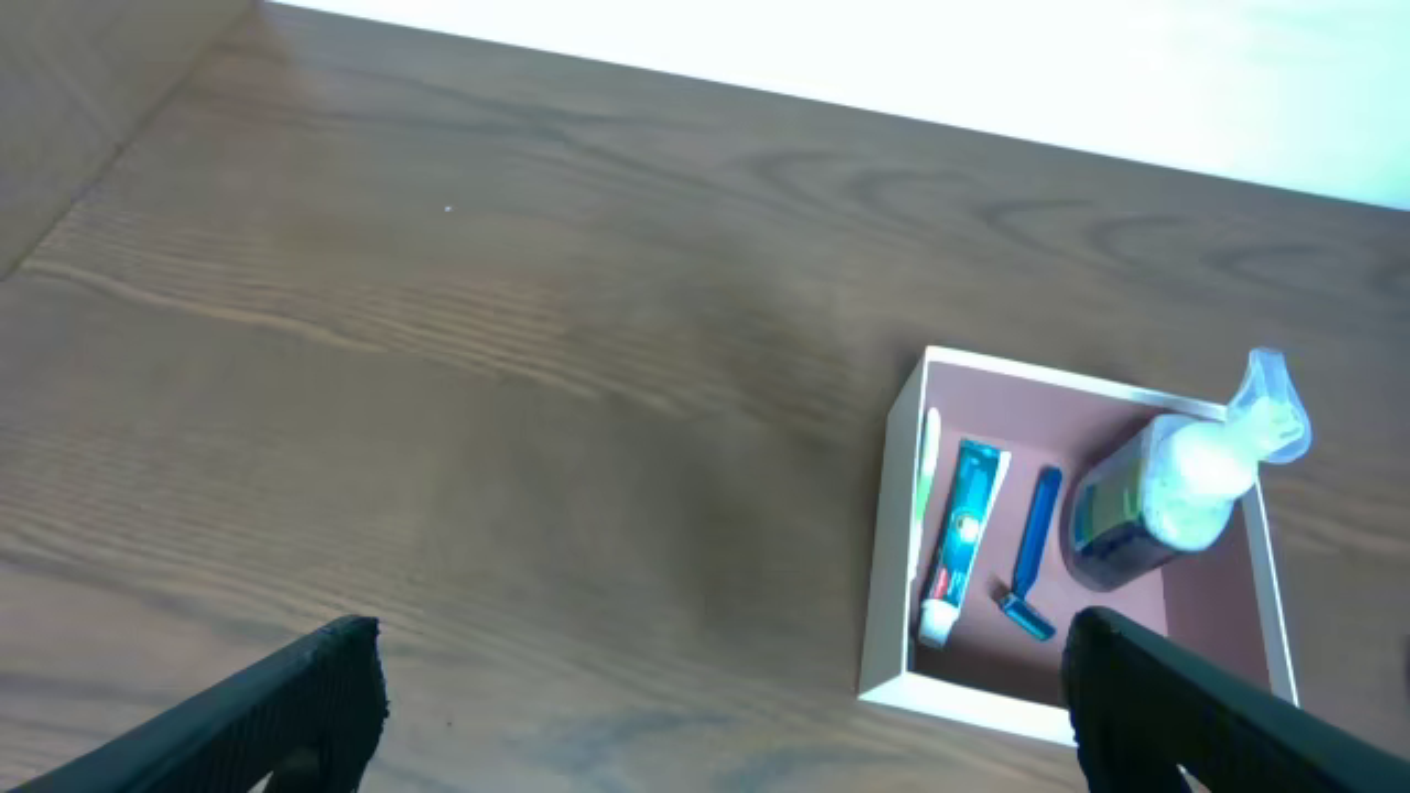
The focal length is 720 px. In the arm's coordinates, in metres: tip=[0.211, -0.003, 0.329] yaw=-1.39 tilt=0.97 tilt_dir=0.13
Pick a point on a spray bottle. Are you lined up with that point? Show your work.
Spray bottle: pixel (1157, 494)
Going straight down, the gripper lands at: (657, 763)
Error right in the image: about 0.251 m
Error up in the image: about 0.124 m
Image right, in the arm's axes = (cos(yaw), sin(yaw)) = (cos(-1.39), sin(-1.39)) = (0.180, -0.984)
Image up, in the arm's axes = (-sin(yaw), cos(yaw)) = (0.984, 0.180)
Move = error right * image right + error up * image up = 0.251 * (0.180, -0.984) + 0.124 * (0.984, 0.180) = (0.167, -0.225) m
Target = tip + move = (0.211, -0.003) + (0.167, -0.225) = (0.378, -0.228) m
Length of the move = sqrt(0.167^2 + (-0.225)^2) = 0.280 m
Lined up (within 0.02 m)? 0.280 >= 0.02, so no
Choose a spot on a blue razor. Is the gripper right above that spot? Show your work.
Blue razor: pixel (1016, 606)
Going straight down, the gripper lands at: (657, 763)
Error right in the image: about 0.213 m
Error up in the image: about 0.088 m
Image right, in the arm's axes = (cos(yaw), sin(yaw)) = (cos(-1.39), sin(-1.39)) = (0.180, -0.984)
Image up, in the arm's axes = (-sin(yaw), cos(yaw)) = (0.984, 0.180)
Move = error right * image right + error up * image up = 0.213 * (0.180, -0.984) + 0.088 * (0.984, 0.180) = (0.125, -0.194) m
Target = tip + move = (0.211, -0.003) + (0.125, -0.194) = (0.336, -0.197) m
Length of the move = sqrt(0.125^2 + (-0.194)^2) = 0.231 m
Lined up (within 0.02 m)? 0.231 >= 0.02, so no
